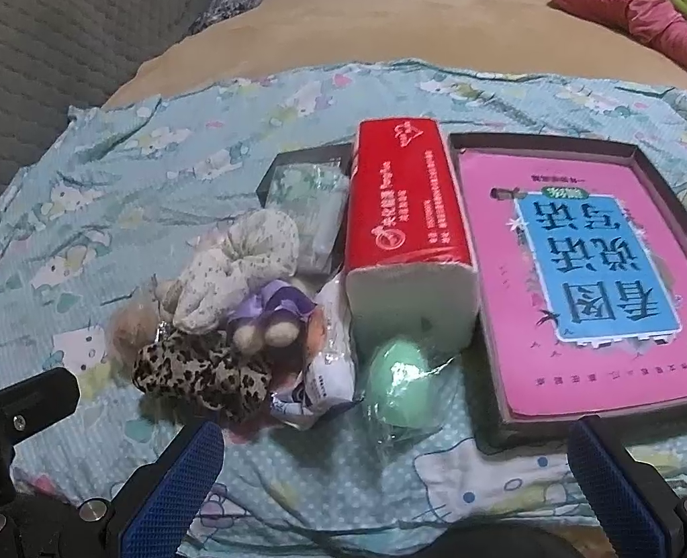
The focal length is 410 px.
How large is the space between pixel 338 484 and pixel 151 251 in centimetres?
29.7

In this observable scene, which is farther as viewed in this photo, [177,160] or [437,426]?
[177,160]

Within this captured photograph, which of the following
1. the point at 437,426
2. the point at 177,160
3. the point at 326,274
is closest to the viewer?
the point at 437,426

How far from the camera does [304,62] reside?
703 millimetres

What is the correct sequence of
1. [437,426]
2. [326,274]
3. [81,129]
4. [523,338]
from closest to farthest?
1. [437,426]
2. [523,338]
3. [326,274]
4. [81,129]

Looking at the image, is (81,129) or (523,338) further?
(81,129)

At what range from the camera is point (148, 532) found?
0.07 meters

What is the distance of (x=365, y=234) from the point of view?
0.24 metres

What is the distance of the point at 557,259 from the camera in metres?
0.30

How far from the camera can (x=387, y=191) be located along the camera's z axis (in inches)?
10.43

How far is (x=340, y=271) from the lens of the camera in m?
0.27

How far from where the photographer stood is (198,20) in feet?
4.02

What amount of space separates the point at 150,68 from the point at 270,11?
0.48 metres

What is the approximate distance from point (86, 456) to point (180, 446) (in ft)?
0.81

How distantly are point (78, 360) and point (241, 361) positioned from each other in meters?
0.20

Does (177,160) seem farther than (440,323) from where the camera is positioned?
Yes

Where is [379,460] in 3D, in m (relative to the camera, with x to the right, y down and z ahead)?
(0.019, 0.108, 0.230)

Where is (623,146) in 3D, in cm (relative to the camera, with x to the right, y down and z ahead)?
(30.6, -15.5, 36.9)

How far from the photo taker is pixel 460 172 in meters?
0.39

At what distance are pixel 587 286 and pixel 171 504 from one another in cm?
31.1

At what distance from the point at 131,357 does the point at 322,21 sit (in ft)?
3.15

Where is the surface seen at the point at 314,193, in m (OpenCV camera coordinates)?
(-0.022, -0.062, 0.295)

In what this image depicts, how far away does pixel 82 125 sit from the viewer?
2.158 feet
